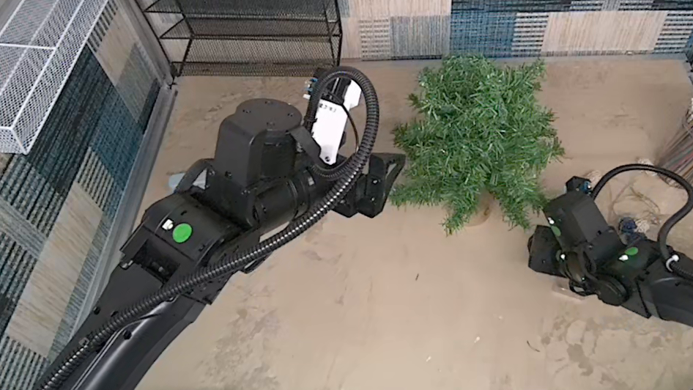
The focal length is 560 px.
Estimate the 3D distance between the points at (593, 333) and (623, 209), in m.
0.236
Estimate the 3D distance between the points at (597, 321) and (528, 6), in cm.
63.1
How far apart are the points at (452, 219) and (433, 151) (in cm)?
10.0
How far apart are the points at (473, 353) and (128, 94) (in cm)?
83.0
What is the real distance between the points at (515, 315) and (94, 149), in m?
0.785
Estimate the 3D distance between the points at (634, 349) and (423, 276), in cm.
34.2
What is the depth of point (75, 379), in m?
0.396
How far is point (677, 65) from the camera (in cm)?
123.7
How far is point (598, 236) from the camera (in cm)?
69.1
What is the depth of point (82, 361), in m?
0.400
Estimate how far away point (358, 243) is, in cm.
96.3
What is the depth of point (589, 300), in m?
0.893
